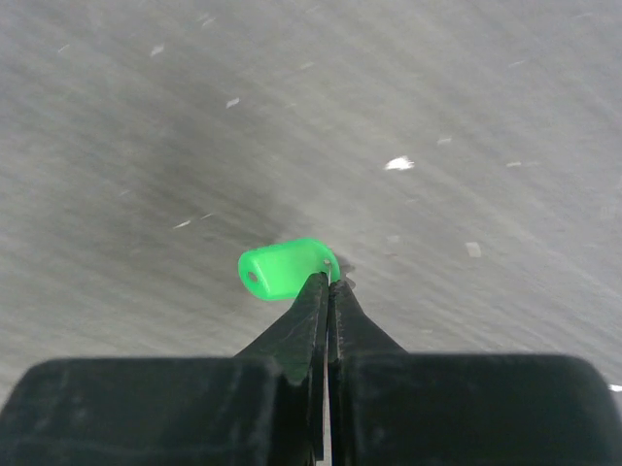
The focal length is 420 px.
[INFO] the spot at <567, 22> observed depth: 21.2 centimetres
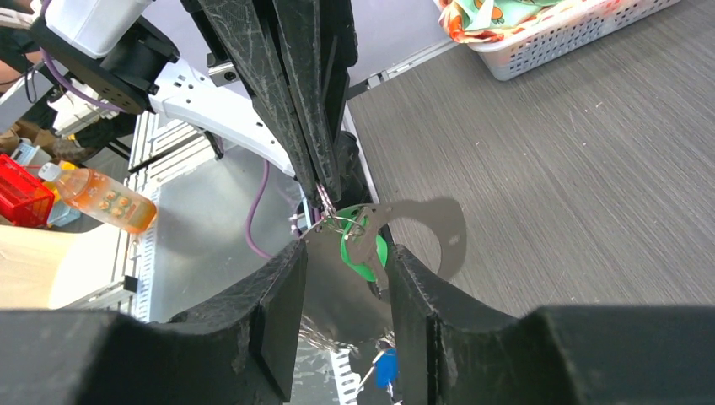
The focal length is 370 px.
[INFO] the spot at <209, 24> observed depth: 16.5 centimetres
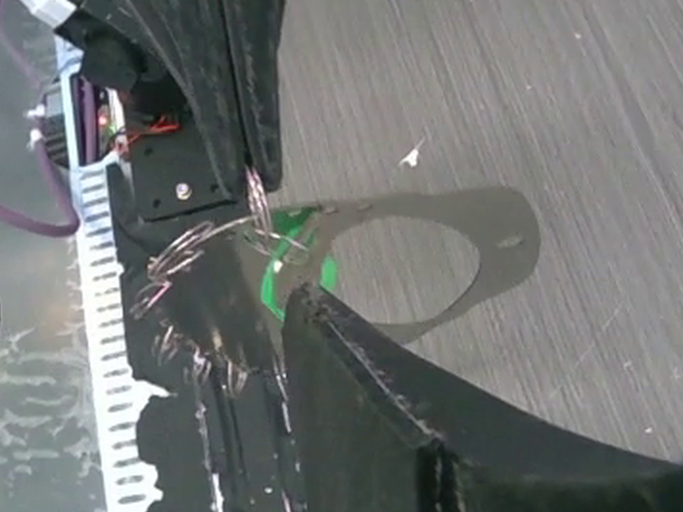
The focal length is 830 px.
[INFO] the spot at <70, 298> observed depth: 53.8 centimetres
